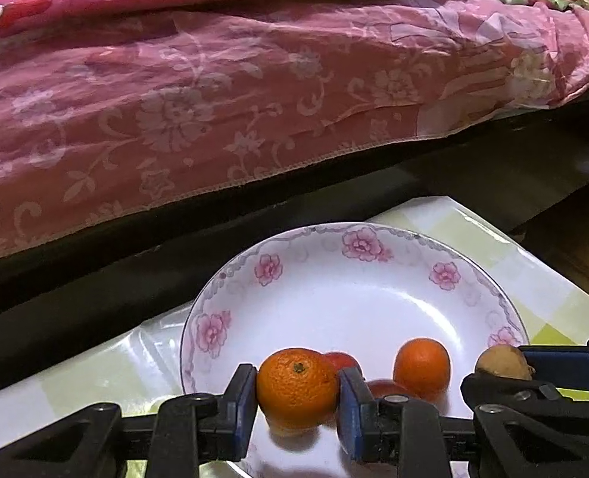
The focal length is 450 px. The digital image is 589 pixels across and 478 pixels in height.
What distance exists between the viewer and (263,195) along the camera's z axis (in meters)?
0.282

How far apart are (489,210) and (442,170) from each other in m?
0.119

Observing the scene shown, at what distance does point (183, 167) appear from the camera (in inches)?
9.88

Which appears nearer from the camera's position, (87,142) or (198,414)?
(198,414)

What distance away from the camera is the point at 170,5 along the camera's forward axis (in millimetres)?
234

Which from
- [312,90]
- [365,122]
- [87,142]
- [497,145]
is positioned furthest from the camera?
[497,145]

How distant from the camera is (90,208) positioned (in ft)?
0.739

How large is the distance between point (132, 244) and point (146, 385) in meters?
0.085

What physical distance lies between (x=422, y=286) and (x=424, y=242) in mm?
28

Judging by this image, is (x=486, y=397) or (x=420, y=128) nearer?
(x=486, y=397)

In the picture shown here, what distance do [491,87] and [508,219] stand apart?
0.607ft

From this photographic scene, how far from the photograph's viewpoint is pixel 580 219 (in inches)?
33.08

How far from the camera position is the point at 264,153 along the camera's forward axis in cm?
27.9

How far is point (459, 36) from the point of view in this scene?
1.060ft

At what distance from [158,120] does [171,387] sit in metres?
0.146

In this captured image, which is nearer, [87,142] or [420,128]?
[87,142]

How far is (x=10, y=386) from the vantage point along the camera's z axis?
0.705 ft

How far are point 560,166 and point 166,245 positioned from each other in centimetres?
52.2

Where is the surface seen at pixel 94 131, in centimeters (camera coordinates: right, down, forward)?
(-10.4, -5.8, 21.2)

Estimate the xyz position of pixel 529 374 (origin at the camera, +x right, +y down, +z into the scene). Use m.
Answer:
(0.098, 0.055, 0.160)

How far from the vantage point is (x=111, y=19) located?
0.728 feet

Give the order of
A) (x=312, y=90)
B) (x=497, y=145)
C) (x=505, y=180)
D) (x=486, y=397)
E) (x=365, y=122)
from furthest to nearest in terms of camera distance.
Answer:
(x=505, y=180), (x=497, y=145), (x=365, y=122), (x=312, y=90), (x=486, y=397)

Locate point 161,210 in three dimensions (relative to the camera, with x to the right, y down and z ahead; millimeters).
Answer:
(-82, -18, 265)
